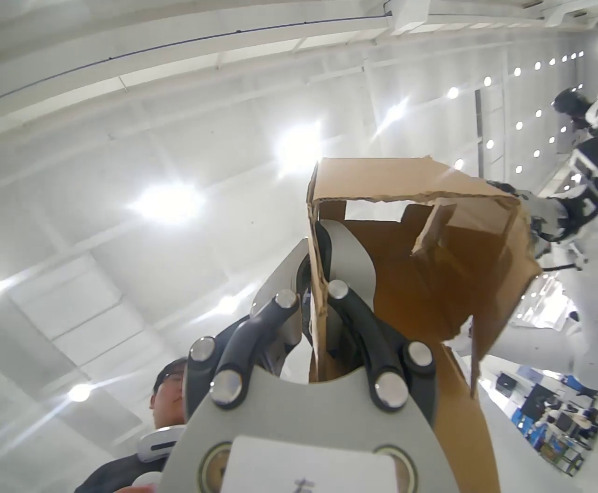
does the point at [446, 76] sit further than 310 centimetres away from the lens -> yes
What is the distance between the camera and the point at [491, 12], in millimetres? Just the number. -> 3774
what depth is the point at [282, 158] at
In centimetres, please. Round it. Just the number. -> 360
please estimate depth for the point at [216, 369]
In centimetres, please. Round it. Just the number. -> 7
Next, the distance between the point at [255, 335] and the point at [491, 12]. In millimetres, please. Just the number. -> 6558
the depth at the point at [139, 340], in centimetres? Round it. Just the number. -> 368
